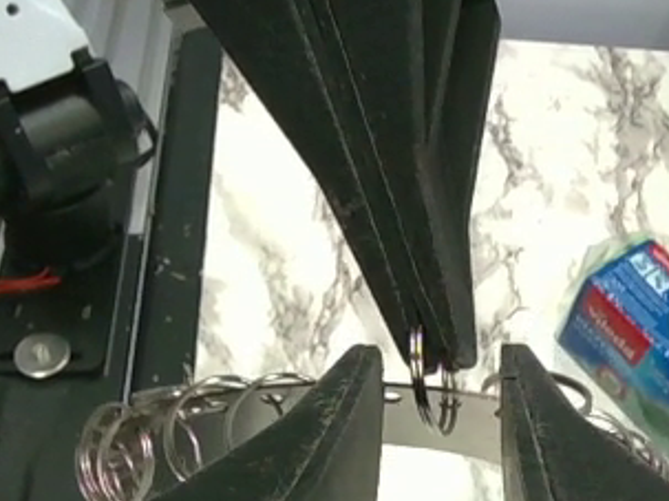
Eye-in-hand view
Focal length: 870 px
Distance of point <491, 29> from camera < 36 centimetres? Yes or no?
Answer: Yes.
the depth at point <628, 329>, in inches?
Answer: 19.4 inches.
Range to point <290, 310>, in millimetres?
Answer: 572 millimetres.
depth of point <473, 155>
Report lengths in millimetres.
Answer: 169 millimetres.
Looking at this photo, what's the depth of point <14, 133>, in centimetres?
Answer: 46.8 centimetres.
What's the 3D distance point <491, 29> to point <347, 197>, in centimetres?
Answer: 6.0 centimetres.
